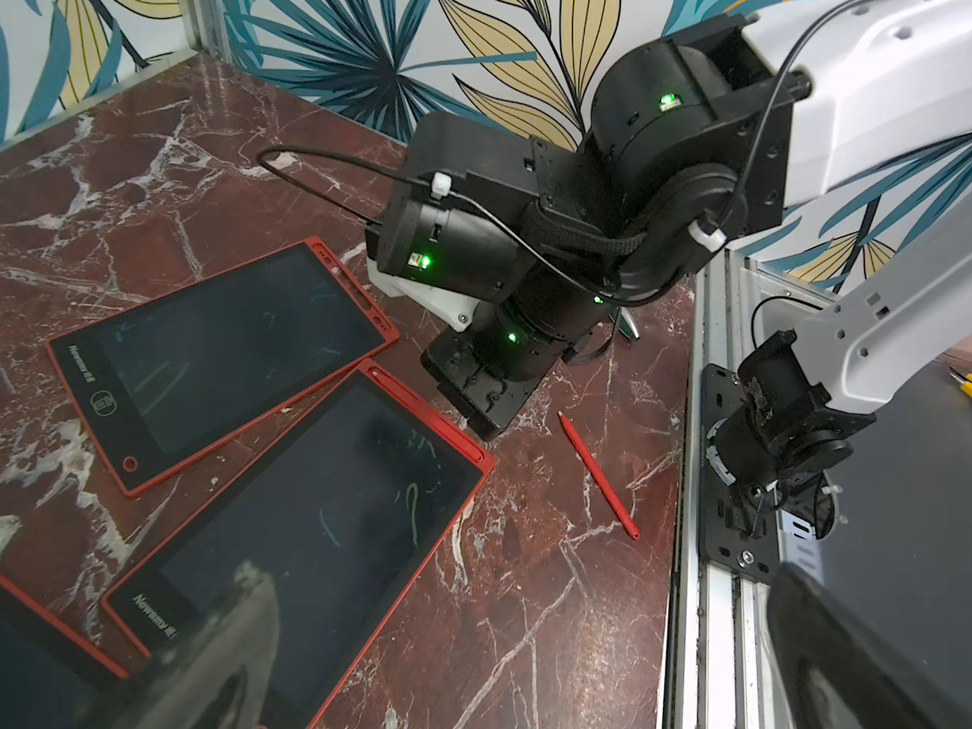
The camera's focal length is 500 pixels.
<question>Along the approach direction, how far is the red stylus at x=608, y=492 past the fingertips?</question>
<answer>9.9 inches.</answer>
<question>What's the approach-axis offset to the writing tablet at x=175, y=371 from the fingertips?</question>
<answer>10.4 inches.</answer>
<question>Please say whether the red stylus at x=608, y=492 lies to the right of the robot's hand. (yes/no)</question>
<answer>Yes.</answer>
